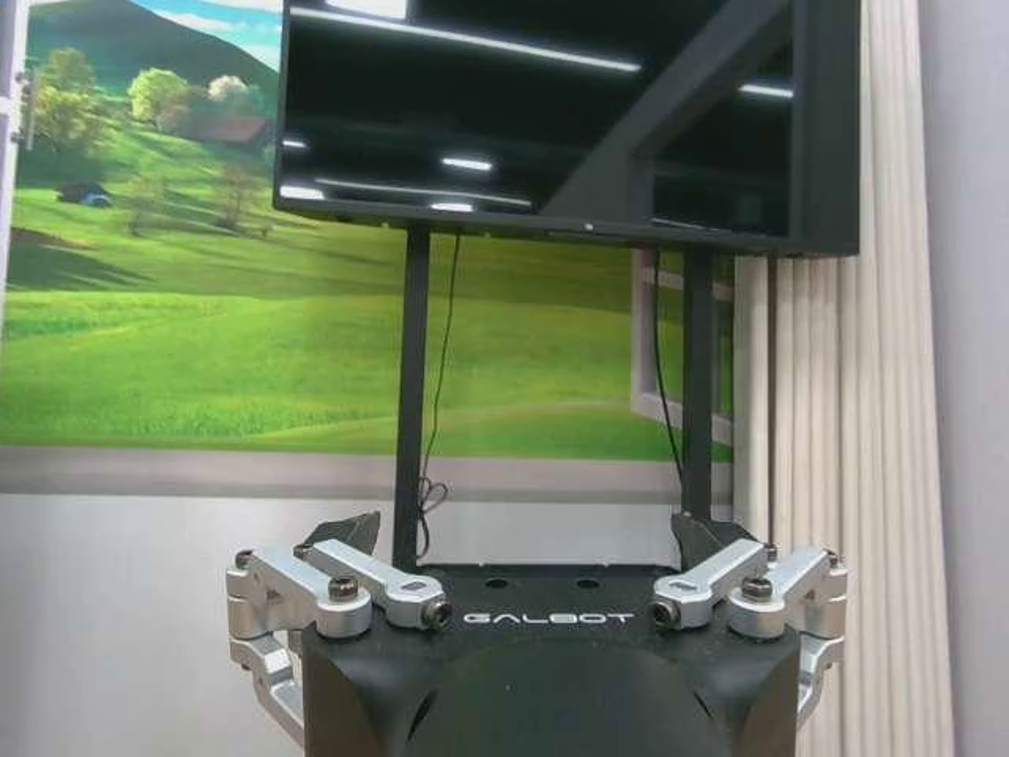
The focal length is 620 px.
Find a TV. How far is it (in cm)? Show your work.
Position in the image: (632, 122)
Edge pixels: (280, 124), (858, 128)
Apparent size = √((858 − 280)² + (128 − 124)²) = 578 px
Actual size ≈ 94.3 cm
Distance = focal length × actual size ÷ apparent size = 620 × 94.3 ÷ 578 = 101.2 cm
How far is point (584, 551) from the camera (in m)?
1.177
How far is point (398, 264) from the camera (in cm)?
117.3
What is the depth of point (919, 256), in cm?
114.2
